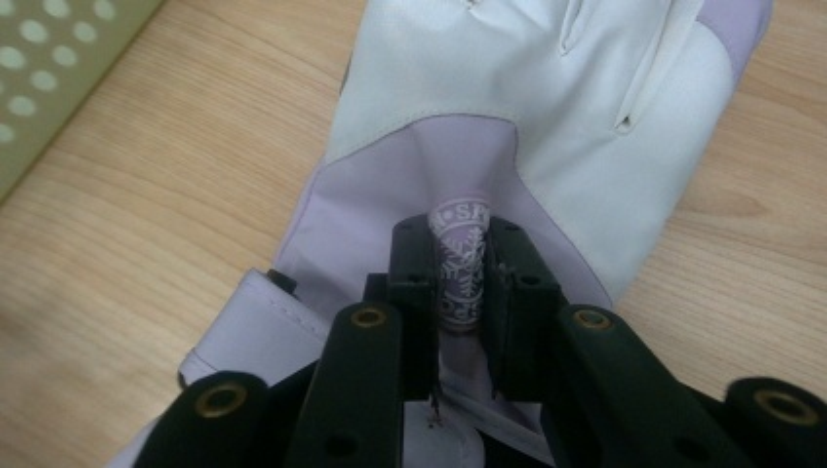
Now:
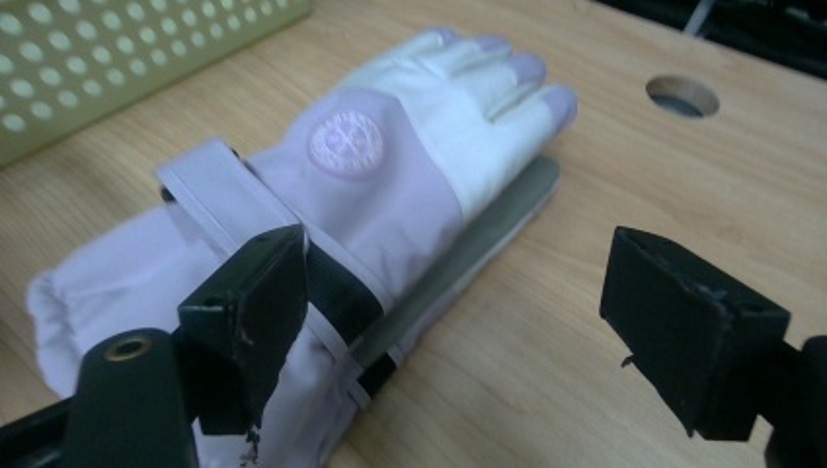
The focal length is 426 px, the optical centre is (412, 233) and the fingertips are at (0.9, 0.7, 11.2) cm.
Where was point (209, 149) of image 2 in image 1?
[247, 295]
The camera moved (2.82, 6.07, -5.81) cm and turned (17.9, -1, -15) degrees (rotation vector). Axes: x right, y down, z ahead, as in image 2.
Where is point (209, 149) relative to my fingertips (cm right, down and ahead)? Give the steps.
In image 1: (247, 295)
Lens distortion: small
With the camera's turn undone = (247, 295) rotated by (-17.9, 1, 15) degrees = (213, 390)
Shift in y = 390 - 149 = 241 px
Pixels from centre = 390 - 233 = 157 px
Depth = (focal length · move down - pixels from centre · move ahead) / shift = (426 · 6.07 - 157 · (-5.81)) / 241 = (2585.82 - (-912.17)) / 241 = 3497.99 / 241 = 14.5 cm
Right of the camera = (x - centre x) · depth / focal length = (209 - 412) · 14.5 / 426 = -6.9 cm
Down from the camera = (y - centre y) · depth / focal length = (149 - 233) · 14.5 / 426 = -2.9 cm
Offset = (right, down, depth) - fingertips = (-6.9, -2.9, 14.5) - (0.9, 0.7, 11.2) = (-7.8, -3.6, 3.3) cm
Is that point where the fingertips would close? no
